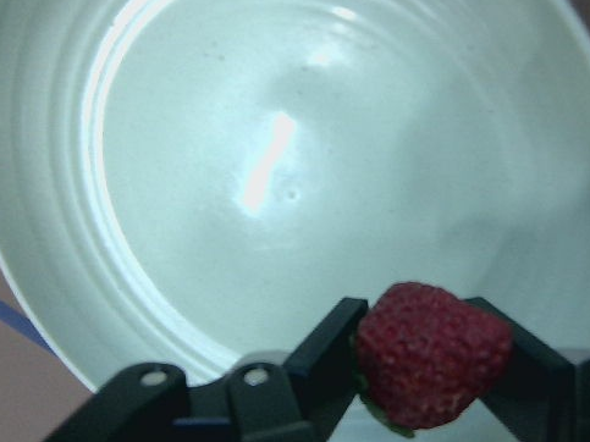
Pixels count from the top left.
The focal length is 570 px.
Since the strawberry at pixel (433, 352) won't move, the plate at pixel (257, 111) must go to the right in the image to meet it.
the depth move for the strawberry at pixel (433, 352) to reach the plate at pixel (257, 111), relative to the camera, is farther
Vertical direction in the photo, the plate at pixel (257, 111) to the strawberry at pixel (433, 352): down.
